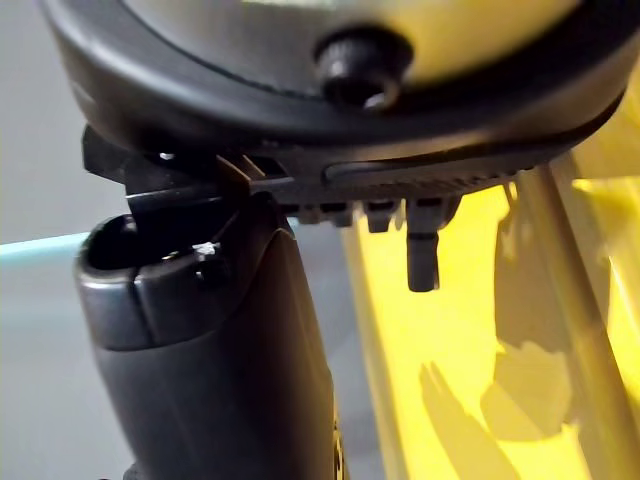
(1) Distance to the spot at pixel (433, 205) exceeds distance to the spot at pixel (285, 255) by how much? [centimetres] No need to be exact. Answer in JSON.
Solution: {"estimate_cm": 5}
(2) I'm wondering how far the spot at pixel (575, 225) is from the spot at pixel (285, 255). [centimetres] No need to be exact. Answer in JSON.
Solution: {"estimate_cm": 12}
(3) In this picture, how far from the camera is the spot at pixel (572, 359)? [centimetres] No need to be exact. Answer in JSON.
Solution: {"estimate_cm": 12}
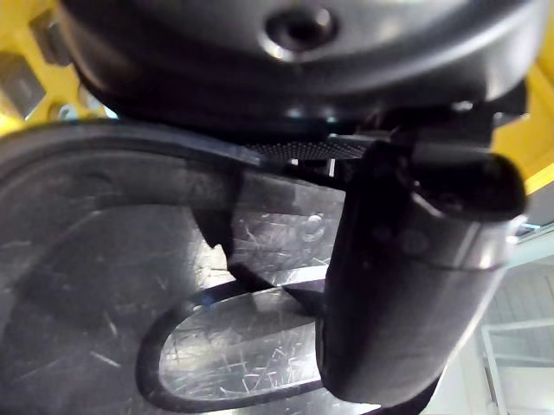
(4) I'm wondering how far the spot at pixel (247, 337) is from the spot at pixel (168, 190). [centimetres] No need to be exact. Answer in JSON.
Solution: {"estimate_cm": 7}
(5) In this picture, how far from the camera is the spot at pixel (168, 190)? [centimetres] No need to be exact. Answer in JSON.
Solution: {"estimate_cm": 7}
